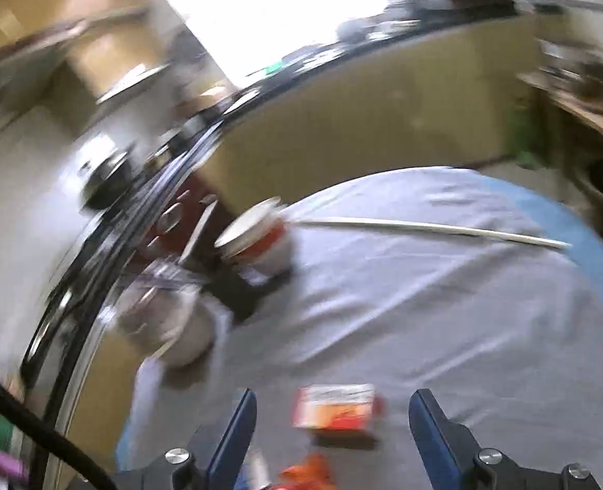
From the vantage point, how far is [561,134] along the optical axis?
26.24 inches

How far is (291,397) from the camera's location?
37.8 centimetres

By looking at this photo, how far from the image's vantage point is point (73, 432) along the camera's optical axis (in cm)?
47.5

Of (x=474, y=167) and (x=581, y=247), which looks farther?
(x=474, y=167)

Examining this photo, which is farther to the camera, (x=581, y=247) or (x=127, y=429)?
(x=127, y=429)

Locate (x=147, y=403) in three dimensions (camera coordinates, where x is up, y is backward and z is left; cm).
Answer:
(-29.8, -53.1, 31.8)

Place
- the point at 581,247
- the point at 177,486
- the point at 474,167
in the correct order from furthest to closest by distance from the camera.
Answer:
the point at 474,167 → the point at 581,247 → the point at 177,486

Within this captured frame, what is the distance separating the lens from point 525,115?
1.097 m

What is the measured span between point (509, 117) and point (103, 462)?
1.924m

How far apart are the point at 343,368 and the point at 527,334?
0.225 meters

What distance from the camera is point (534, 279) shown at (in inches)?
12.07

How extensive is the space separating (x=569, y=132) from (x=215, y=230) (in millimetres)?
1327

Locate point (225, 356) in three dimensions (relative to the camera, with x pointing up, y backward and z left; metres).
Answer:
(-0.182, -0.505, 0.131)

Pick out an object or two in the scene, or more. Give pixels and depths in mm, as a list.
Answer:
- long thin stick (427,227): 459 mm
- red-orange carton (336,404): 289 mm

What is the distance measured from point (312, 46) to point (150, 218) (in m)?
1.253

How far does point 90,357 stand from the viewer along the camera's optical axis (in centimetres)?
60.0

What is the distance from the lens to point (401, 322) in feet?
1.219

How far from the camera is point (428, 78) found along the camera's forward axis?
117.8 centimetres
